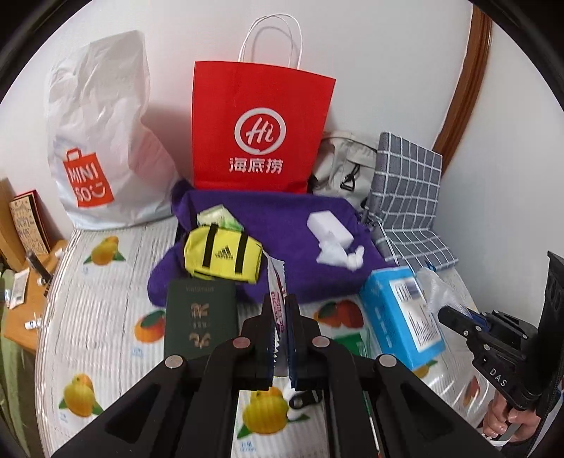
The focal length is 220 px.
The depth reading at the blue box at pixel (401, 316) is 0.249 meters.
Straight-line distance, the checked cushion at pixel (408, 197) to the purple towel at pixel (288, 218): 0.284 meters.
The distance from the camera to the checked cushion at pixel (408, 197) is 0.423 meters.
